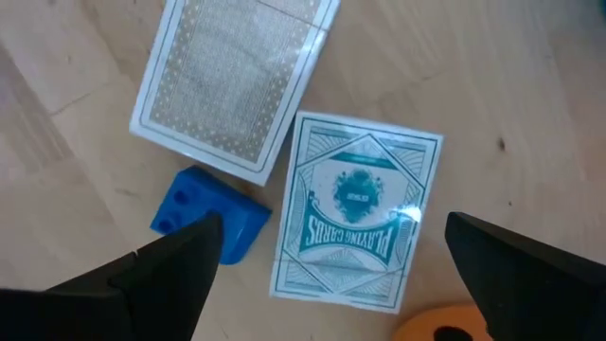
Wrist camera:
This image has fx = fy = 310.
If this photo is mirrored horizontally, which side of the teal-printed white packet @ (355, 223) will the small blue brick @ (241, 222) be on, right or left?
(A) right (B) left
(A)

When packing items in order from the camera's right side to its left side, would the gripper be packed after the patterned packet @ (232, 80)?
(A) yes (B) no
(B)

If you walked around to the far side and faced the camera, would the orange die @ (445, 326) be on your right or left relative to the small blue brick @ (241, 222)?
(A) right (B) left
(B)

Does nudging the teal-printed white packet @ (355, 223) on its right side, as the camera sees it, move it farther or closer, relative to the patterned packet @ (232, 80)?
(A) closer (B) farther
(A)

